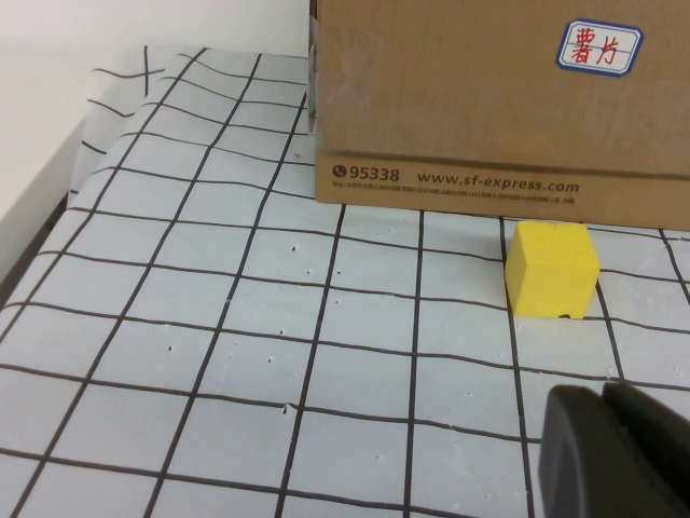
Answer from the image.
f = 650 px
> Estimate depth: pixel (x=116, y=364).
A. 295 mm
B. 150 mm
A
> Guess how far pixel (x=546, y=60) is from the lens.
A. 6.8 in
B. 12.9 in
B
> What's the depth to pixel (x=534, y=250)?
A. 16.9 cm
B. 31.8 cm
B
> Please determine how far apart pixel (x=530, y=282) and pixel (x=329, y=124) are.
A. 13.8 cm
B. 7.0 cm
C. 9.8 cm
A
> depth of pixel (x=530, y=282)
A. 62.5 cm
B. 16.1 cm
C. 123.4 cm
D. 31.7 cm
D
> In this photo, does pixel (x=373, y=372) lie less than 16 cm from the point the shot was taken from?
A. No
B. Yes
A
